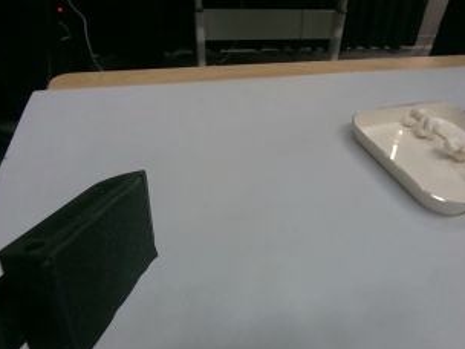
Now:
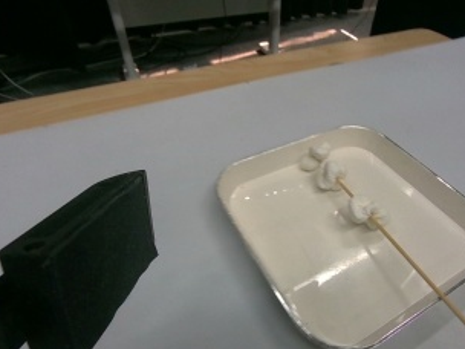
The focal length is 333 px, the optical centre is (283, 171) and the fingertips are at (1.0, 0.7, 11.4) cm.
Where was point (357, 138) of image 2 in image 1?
[442, 112]
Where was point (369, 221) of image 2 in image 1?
[458, 153]
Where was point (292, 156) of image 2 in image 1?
[397, 116]
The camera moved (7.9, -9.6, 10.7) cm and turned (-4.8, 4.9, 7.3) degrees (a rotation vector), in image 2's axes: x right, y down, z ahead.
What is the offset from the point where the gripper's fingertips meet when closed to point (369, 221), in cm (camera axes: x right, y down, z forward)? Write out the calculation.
In image 1: (458, 153)
Lens distortion: small
With the camera's turn undone = (458, 153) rotated by (4.8, -4.9, -7.3) degrees = (420, 106)
Disparity in y = 106 - 221 = -115 px
Pixels from centre = 106 - 171 = -65 px
Depth = (focal length * move down - pixels from centre * move ahead) / disparity = (333 * (-9.6) - (-65) * 10.7) / (-115) = (-3196.8 - (-695.5)) / (-115) = -2501.3 / (-115) = 21.8 cm
Right of the camera = (x - centre x) * depth / focal length = (369 - 283) * 21.8 / 333 = 5.6 cm
Down from the camera = (y - centre y) * depth / focal length = (221 - 171) * 21.8 / 333 = 3.3 cm
From the fingertips = (right, down, depth) - fingertips = (5.6, 3.3, 21.8) - (1.0, 0.7, 11.4) = (4.6, 2.6, 10.4) cm
Is that point where the fingertips would close? no
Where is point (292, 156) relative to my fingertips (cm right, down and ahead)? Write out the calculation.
In image 1: (397, 116)
Lens distortion: small
With the camera's turn undone = (397, 116) rotated by (4.8, -4.9, -7.3) degrees = (358, 76)
Disparity in y = 76 - 156 = -80 px
Pixels from centre = 76 - 171 = -95 px
Depth = (focal length * move down - pixels from centre * move ahead) / disparity = (333 * (-9.6) - (-95) * 10.7) / (-80) = (-3196.8 - (-1016.5)) / (-80) = -2180.3 / (-80) = 27.3 cm
Right of the camera = (x - centre x) * depth / focal length = (292 - 283) * 27.3 / 333 = 0.7 cm
Down from the camera = (y - centre y) * depth / focal length = (156 - 171) * 27.3 / 333 = -1.2 cm
From the fingertips = (right, down, depth) - fingertips = (0.7, -1.2, 27.3) - (1.0, 0.7, 11.4) = (-0.3, -1.9, 15.9) cm
Is that point where the fingertips would close? no
